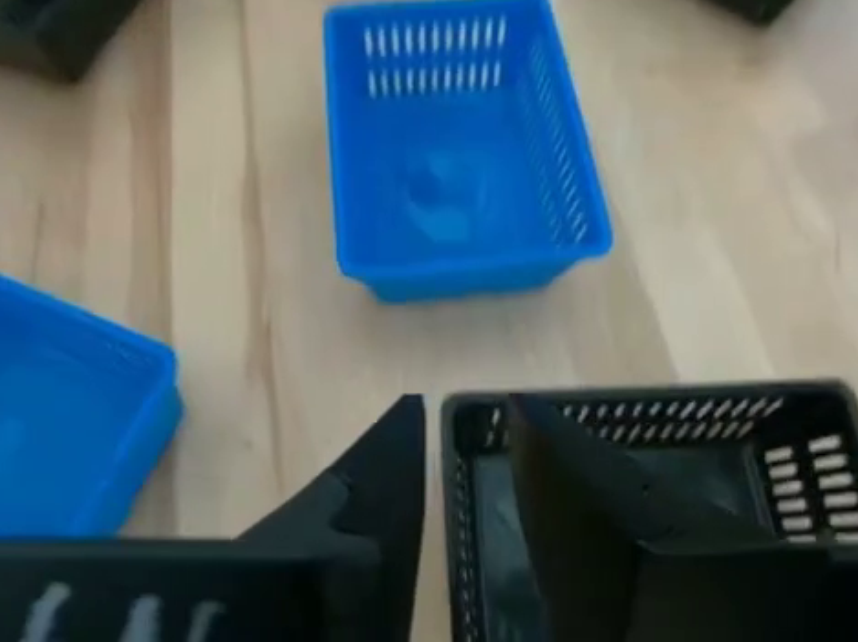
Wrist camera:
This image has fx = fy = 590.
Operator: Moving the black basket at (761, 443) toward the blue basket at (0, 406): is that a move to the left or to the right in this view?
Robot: left
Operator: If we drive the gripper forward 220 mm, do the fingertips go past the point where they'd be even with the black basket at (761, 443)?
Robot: Yes
